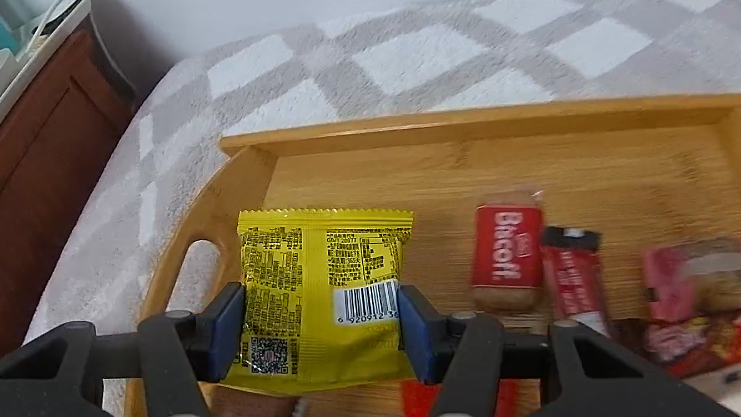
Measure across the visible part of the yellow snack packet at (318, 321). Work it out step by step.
Actual size ~ 5.5 cm
Edges: (318, 209), (318, 389)
Size in the image = 389 - 209 = 180 px
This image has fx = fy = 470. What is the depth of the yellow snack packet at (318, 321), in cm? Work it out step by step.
Depth = focal length * actual size / size in the image = 470 * 5.5 / 180 = 14.4 cm
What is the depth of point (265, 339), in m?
0.130
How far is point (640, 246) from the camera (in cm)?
19.2
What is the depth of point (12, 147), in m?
0.391
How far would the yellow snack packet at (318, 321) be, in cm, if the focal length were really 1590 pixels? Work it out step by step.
Depth = focal length * actual size / size in the image = 1590 * 5.5 / 180 = 48.6 cm
